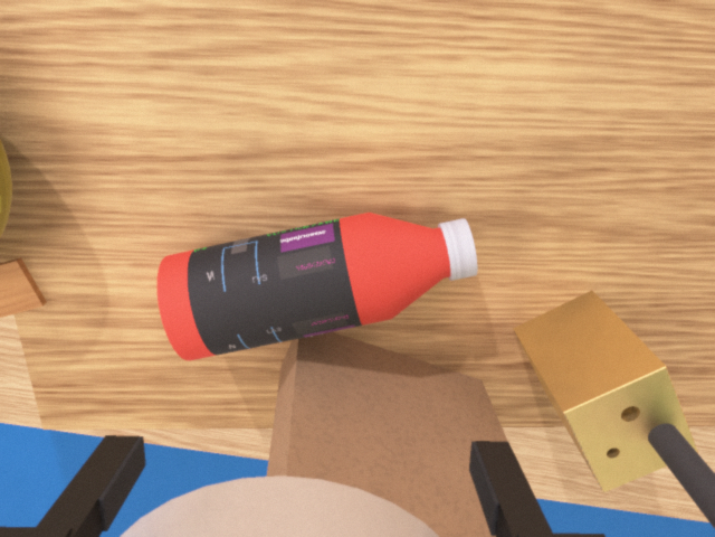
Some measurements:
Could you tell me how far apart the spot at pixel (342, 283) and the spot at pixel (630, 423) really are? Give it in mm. approx. 158 millimetres
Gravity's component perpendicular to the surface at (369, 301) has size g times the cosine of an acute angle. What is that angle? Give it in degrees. approx. 9 degrees
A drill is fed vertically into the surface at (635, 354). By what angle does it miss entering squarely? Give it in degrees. approx. 90 degrees
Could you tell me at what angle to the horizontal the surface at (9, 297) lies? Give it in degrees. approx. 0 degrees
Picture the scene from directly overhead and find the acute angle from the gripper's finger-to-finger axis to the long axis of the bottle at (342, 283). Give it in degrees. approx. 13 degrees
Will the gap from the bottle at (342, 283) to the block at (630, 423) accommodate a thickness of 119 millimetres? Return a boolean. false
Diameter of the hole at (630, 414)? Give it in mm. approx. 9 millimetres
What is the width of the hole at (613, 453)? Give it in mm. approx. 7 millimetres
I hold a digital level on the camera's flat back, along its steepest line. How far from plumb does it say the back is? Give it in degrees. approx. 65 degrees
